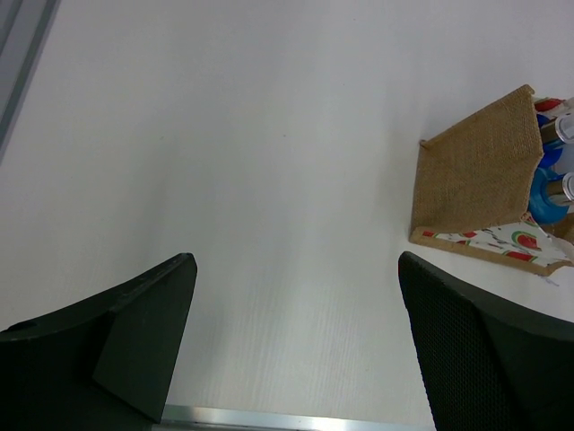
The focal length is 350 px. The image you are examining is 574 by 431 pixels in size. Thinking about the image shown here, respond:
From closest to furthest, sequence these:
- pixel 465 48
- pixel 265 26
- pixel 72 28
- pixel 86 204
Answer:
1. pixel 86 204
2. pixel 72 28
3. pixel 265 26
4. pixel 465 48

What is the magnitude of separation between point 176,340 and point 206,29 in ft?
1.296

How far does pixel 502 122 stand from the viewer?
0.344 metres

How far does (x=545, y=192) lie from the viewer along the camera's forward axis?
31.8 centimetres

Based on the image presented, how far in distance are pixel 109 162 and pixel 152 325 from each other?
0.993 feet

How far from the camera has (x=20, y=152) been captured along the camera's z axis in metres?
0.339

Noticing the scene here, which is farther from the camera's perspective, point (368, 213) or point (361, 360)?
point (368, 213)

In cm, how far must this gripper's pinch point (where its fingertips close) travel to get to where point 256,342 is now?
24.6

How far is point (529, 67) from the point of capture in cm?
54.4

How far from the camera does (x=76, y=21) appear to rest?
376 mm

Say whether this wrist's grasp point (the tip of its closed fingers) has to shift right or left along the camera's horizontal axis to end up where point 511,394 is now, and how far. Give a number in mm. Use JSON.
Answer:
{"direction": "right", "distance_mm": 44}

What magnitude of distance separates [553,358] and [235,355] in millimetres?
337

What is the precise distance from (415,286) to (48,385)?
11.1cm

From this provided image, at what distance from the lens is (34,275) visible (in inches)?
12.72

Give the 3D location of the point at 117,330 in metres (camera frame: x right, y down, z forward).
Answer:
(-0.044, 0.029, 0.087)

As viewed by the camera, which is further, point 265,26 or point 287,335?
point 265,26

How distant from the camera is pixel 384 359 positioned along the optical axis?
0.397 m

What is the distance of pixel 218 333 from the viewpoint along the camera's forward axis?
1.169 ft

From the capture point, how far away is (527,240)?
0.324 m

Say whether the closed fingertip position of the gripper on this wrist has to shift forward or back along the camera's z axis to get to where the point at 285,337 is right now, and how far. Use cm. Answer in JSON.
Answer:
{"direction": "forward", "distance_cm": 22.4}

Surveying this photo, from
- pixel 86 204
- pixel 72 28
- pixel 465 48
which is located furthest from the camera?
pixel 465 48

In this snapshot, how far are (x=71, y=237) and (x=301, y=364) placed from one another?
0.871 ft

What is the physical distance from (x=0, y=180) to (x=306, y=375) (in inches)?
14.14

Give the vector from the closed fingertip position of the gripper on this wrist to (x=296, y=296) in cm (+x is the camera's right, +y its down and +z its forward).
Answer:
(0.4, 6.9, 23.5)

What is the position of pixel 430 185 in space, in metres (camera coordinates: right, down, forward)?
(0.171, -0.038, 0.429)

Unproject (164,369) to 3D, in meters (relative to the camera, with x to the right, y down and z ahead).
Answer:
(-0.043, 0.052, 0.118)
